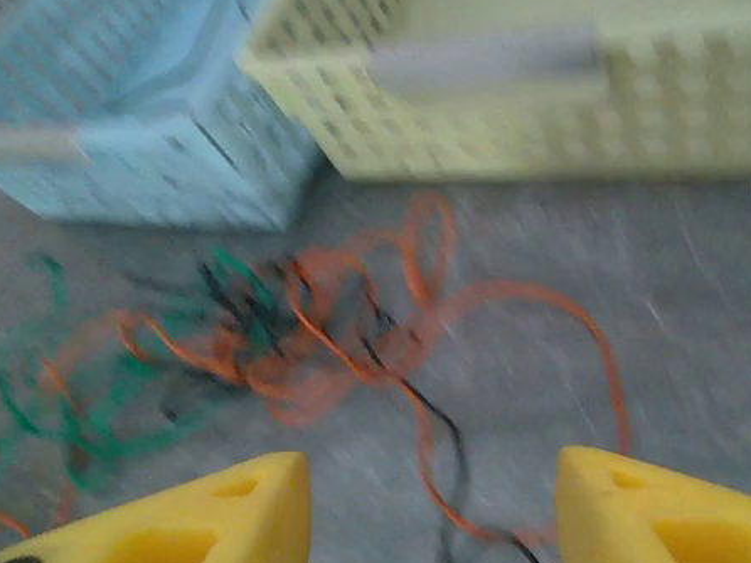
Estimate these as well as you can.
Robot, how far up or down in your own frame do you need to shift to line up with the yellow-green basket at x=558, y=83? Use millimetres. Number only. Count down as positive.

-20

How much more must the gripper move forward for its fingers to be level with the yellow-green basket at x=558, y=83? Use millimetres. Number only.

153

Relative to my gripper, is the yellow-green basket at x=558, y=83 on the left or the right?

right

